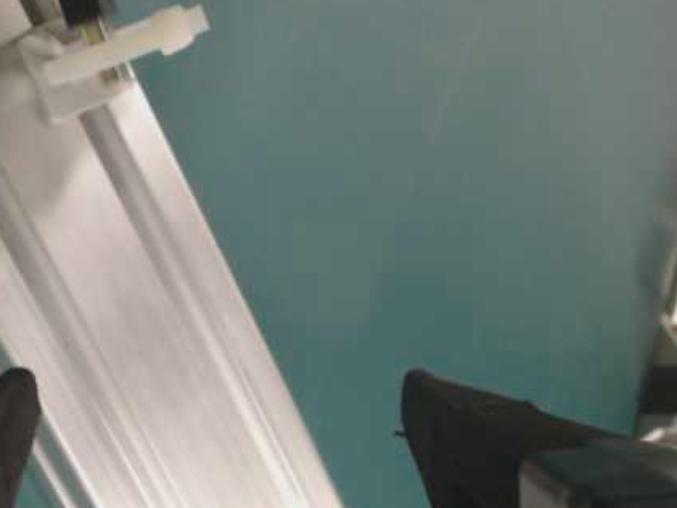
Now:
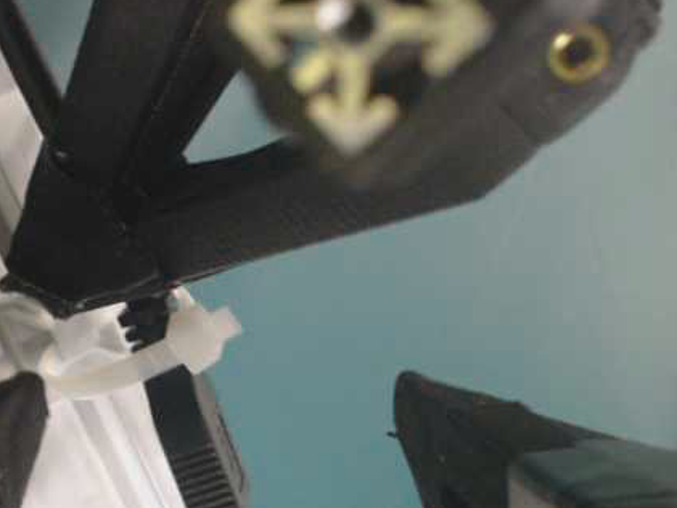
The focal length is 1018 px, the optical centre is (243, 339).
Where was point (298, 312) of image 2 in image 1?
[284, 82]
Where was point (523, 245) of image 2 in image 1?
[496, 35]
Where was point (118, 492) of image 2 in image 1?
[123, 198]
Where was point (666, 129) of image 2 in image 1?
out of view
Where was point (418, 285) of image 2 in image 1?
[395, 65]
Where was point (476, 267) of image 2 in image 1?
[450, 53]
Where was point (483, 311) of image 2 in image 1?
[456, 92]
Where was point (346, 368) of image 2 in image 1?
[328, 134]
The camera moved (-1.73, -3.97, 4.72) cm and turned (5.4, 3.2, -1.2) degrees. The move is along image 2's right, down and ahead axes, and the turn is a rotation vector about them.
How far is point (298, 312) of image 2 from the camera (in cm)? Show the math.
Same point in image 1: (284, 82)
Lens distortion: small
With the camera's turn undone = (284, 82) rotated by (-5.4, -3.2, 1.2) degrees = (231, 182)
Parallax in y = 182 - 312 = -130 px
Pixels from centre = 182 - 339 = -157 px
Depth = (focal length · move down - pixels from centre · move ahead) / parallax = (1018 · (-3.97) - (-157) · 4.72) / (-130) = (-4041.46 - (-741.04)) / (-130) = -3300.42 / (-130) = 25.4 cm
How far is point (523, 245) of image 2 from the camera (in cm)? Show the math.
Same point in image 1: (496, 35)
Lens distortion: small
With the camera's turn undone = (496, 35) rotated by (-5.4, -3.2, 1.2) degrees = (436, 144)
Parallax in y = 144 - 245 = -101 px
Pixels from centre = 144 - 339 = -195 px
Depth = (focal length · move down - pixels from centre · move ahead) / parallax = (1018 · (-3.97) - (-195) · 4.72) / (-101) = (-4041.46 - (-920.4)) / (-101) = -3121.06 / (-101) = 30.9 cm
